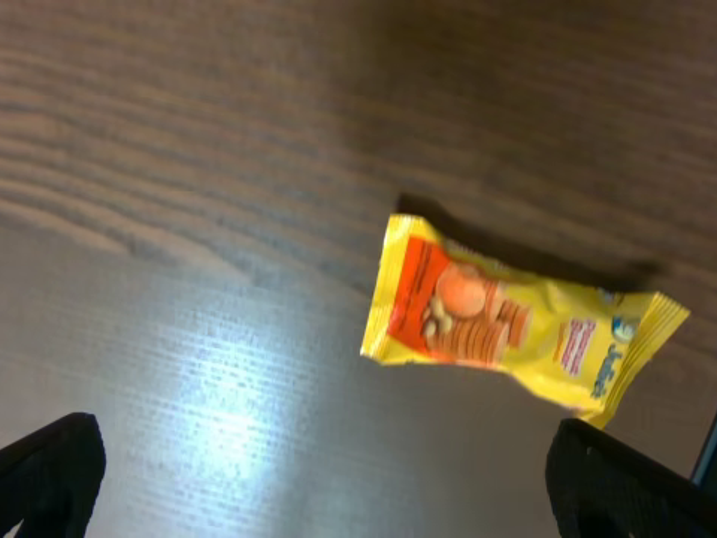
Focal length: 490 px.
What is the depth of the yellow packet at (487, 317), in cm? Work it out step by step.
Actual size ≈ 11.4 cm
Edges: (377, 282), (642, 367)
Size in the image = √((642 - 377)² + (367 - 282)²) = 278 px
Distance = focal length × actual size / size in the image = 490 × 11.4 / 278 = 20.1 cm
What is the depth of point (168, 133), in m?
0.220
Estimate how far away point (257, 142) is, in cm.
21.8
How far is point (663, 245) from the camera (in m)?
0.214
